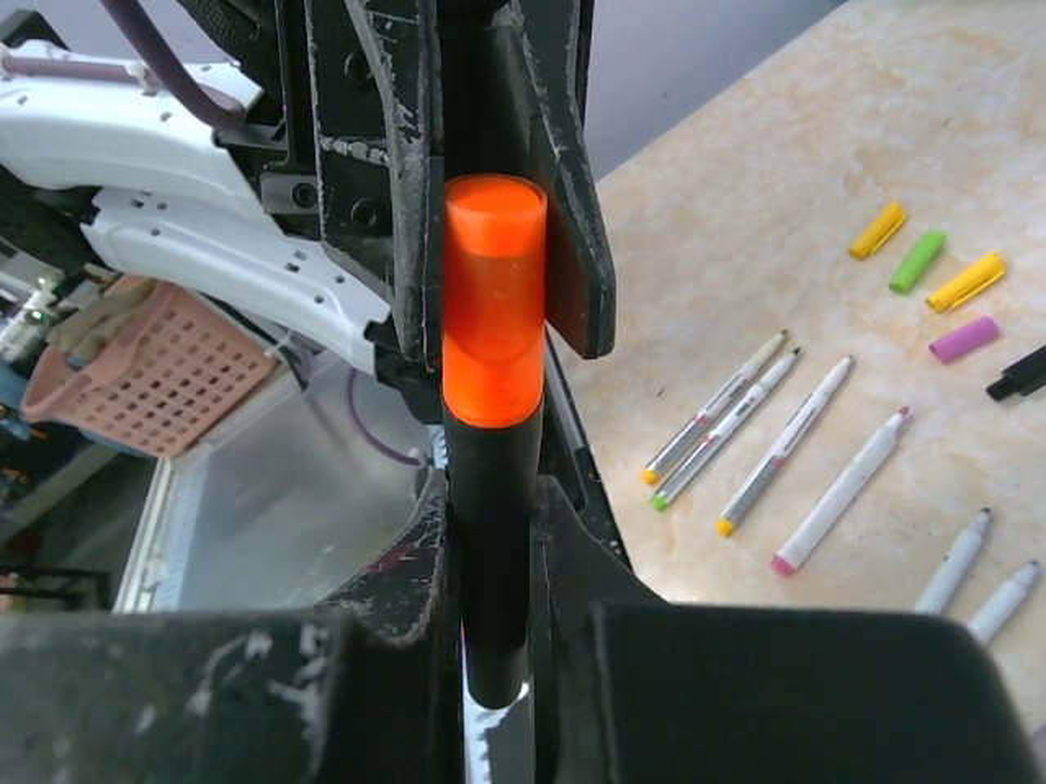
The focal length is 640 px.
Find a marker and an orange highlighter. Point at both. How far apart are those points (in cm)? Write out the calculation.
Marker: at (880, 445), depth ≈ 33.1 cm
Orange highlighter: at (496, 211), depth ≈ 8.3 cm
Offset in the image plane ≈ 19.6 cm
Depth offset = 33.1 - 8.3 = 24.8 cm
Distance = √(offset in the image plane² + depth offset²) = √(19.6² + 24.8²) = 31.6 cm
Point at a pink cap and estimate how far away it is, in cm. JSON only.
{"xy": [956, 343], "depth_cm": 33.7}
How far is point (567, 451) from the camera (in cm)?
46.1
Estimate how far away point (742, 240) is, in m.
0.481
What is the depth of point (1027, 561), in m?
0.276
